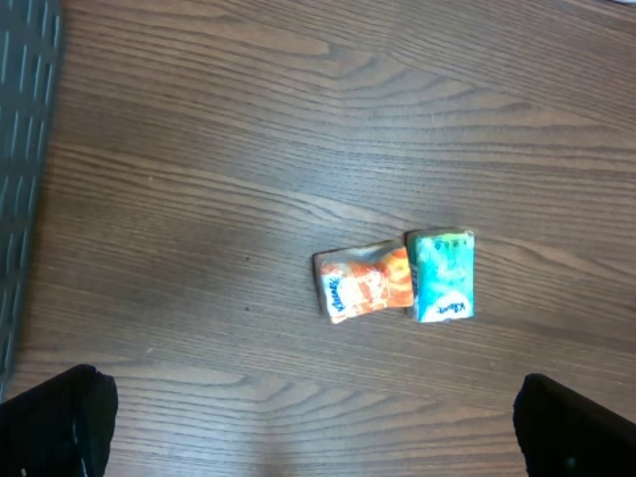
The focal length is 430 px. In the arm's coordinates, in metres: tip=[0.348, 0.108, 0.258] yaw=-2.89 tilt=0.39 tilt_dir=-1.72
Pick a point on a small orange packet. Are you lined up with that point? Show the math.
Small orange packet: at (363, 273)
Going straight down, the gripper lands at: (259, 247)
Error right in the picture ~ 0.081 m
Error up in the picture ~ -0.018 m
Picture right, in the arm's axes = (cos(yaw), sin(yaw)) = (cos(-2.89), sin(-2.89)) = (-0.969, -0.249)
Picture up, in the arm's axes = (-sin(yaw), cos(yaw)) = (0.249, -0.969)
Move = error right * picture right + error up * picture up = 0.081 * (-0.969, -0.249) + (-0.018) * (0.249, -0.969) = (-0.083, -0.003) m
Goal = tip + move = (0.348, 0.108) + (-0.083, -0.003) = (0.265, 0.105) m
Length of the move = sqrt((-0.083)**2 + (-0.003)**2) = 0.083 m
Lined up (within 0.02 m)? 0.083 >= 0.02, so no
